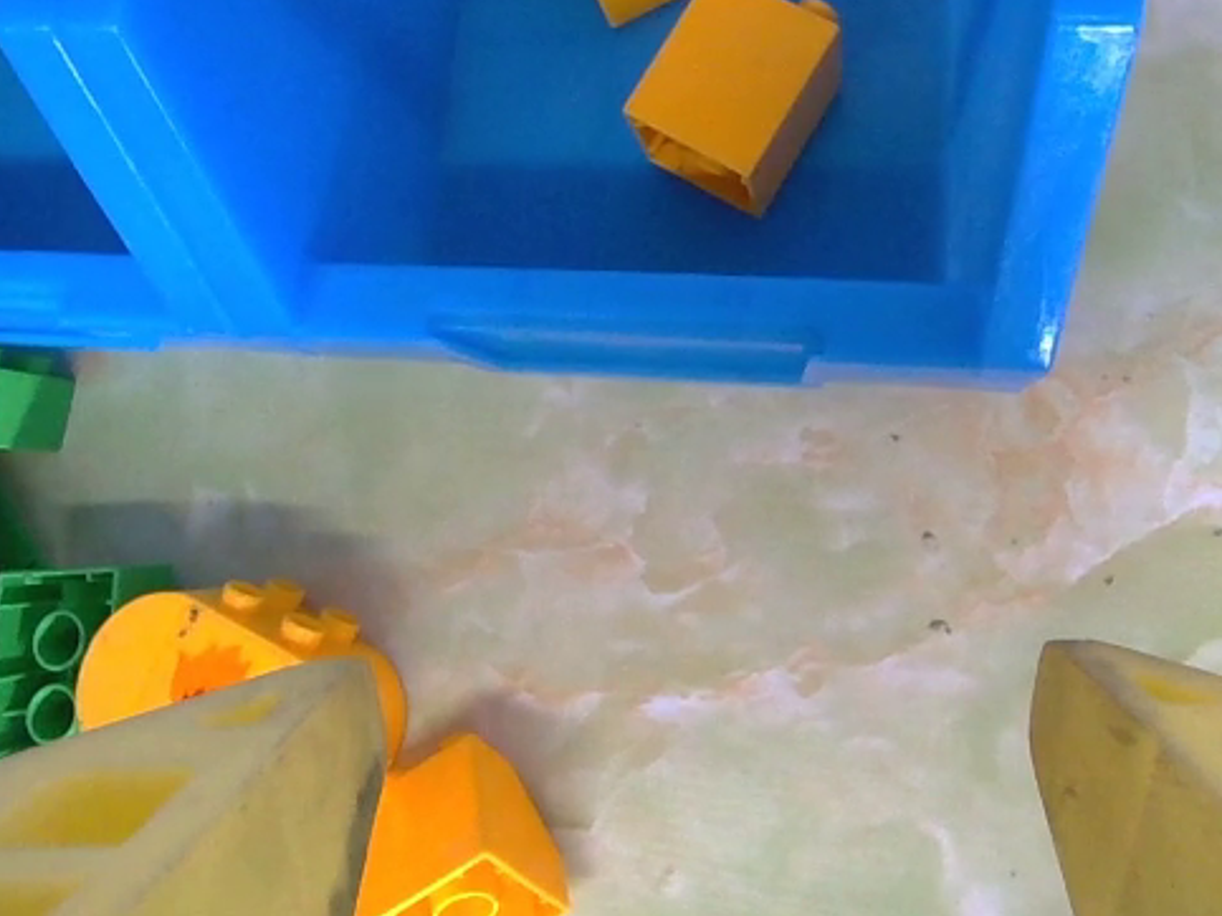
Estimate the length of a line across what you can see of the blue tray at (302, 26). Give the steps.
Actual size ≈ 16.1 cm
Edges: (3, 43), (1134, 43)
Size in the image = 1134 − 3 = 1131 px
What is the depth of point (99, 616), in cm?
22.6
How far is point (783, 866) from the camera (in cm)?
20.9
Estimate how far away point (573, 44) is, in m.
0.25
